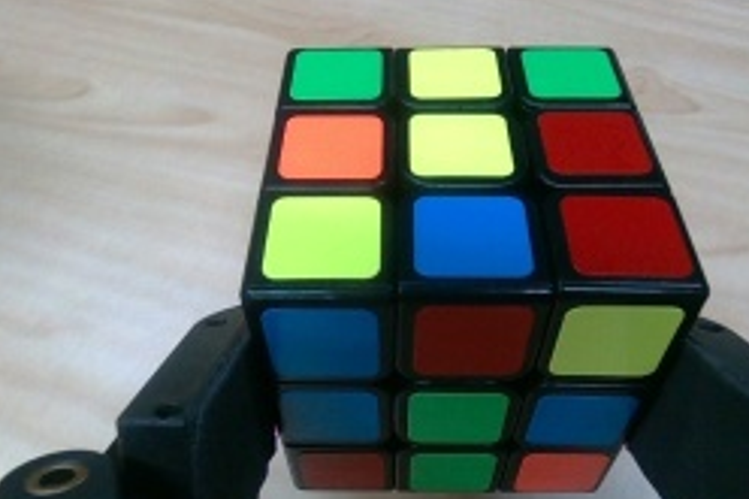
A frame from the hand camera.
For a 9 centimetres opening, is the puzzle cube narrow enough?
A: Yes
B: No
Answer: A
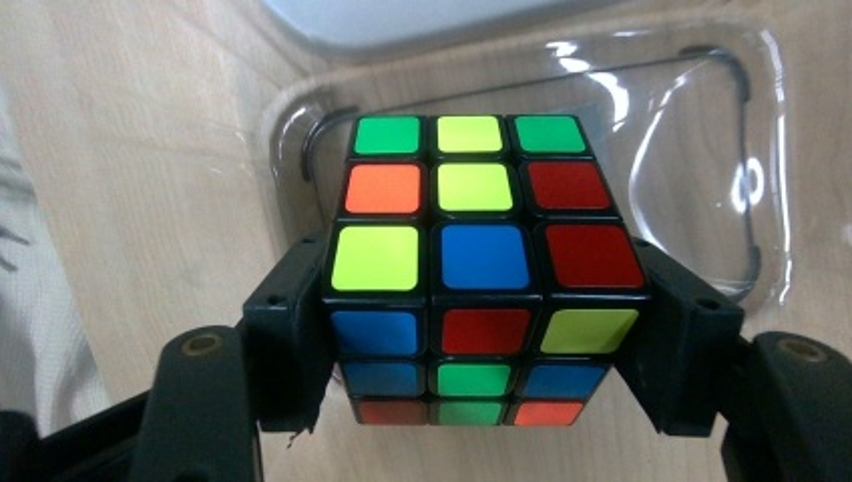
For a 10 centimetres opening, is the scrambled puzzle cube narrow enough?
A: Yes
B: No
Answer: A
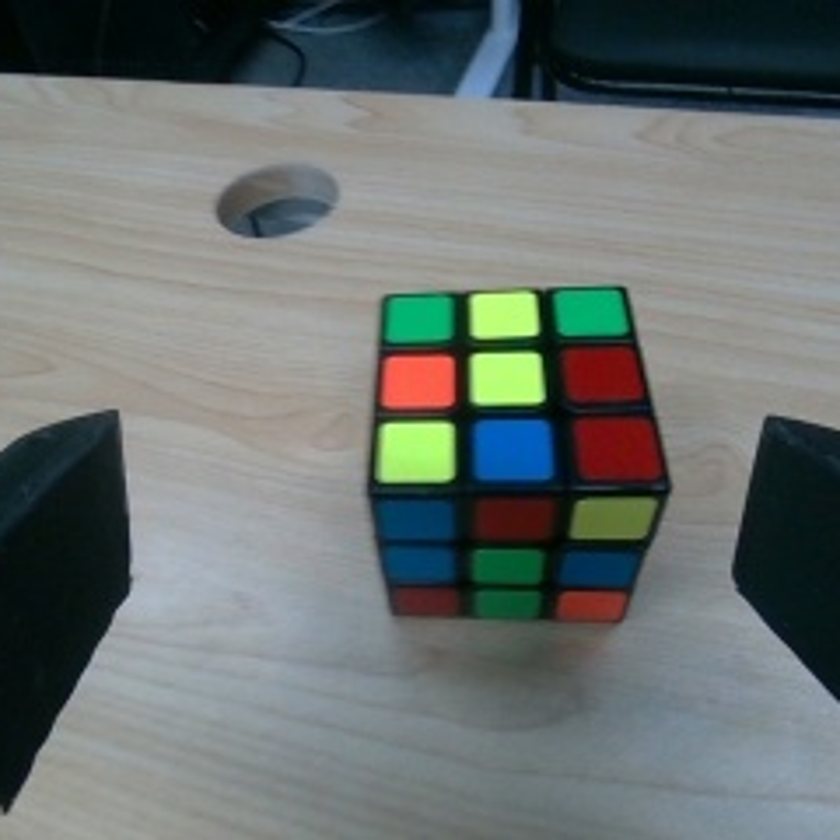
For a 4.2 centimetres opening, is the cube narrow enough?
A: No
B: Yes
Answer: A
